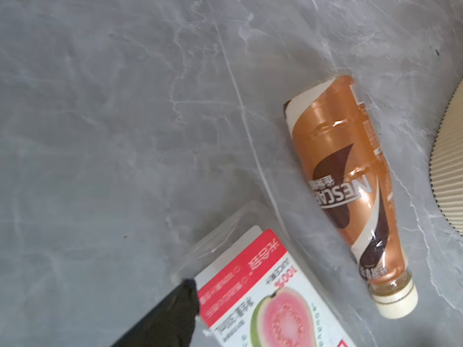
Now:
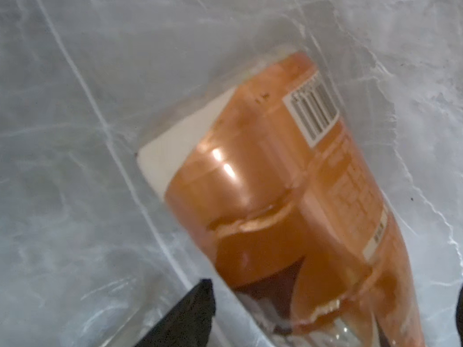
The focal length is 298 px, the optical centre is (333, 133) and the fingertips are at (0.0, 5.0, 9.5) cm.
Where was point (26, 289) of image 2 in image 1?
[193, 178]
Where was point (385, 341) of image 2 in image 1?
[381, 198]
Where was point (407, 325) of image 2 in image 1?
[390, 199]
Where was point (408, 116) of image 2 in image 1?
[388, 131]
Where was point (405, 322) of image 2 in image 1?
[389, 196]
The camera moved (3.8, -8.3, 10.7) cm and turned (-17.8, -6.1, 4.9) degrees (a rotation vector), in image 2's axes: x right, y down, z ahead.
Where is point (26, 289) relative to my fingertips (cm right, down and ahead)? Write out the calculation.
In image 1: (193, 178)
Lens distortion: small
Without the rotation = (193, 178) rotated by (17.8, 6.1, -4.9) degrees = (231, 95)
Shift in x = 231 - 26 = 205 px
Pixels from centre = 231 - 333 = -102 px
Depth = (focal length · move right - pixels from centre · move ahead) / shift = (298 · 3.8 - (-102) · 10.7) / 205 = (1132.4 - (-1091.4)) / 205 = 2223.8 / 205 = 10.8 cm
Right of the camera ≈ -11.2 cm
Down from the camera ≈ 5.3 cm
From the fingertips = (right, down, depth) - fingertips = (-11.2, 5.3, 10.8) - (0.0, 5.0, 9.5) = (-11.2, 0.3, 1.3) cm
Between the fingers? no
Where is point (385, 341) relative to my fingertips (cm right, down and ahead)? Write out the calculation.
In image 1: (381, 198)
Lens distortion: small
Without the rotation = (381, 198) rotated by (17.8, 6.1, -4.9) degrees = (415, 99)
Shift in y = 99 - 341 = -242 px
Pixels from centre = 99 - 133 = -34 px
Depth = (focal length · move down - pixels from centre · move ahead) / shift = (298 · (-8.3) - (-34) · 10.7) / (-242) = (-2473.4 - (-363.8)) / (-242) = -2109.6 / (-242) = 8.7 cm
Right of the camera ≈ 1.5 cm
Down from the camera ≈ 5.7 cm
From the fingertips = (right, down, depth) - fingertips = (1.5, 5.7, 8.7) - (0.0, 5.0, 9.5) = (1.5, 0.7, -0.8) cm
Between the fingers? yes
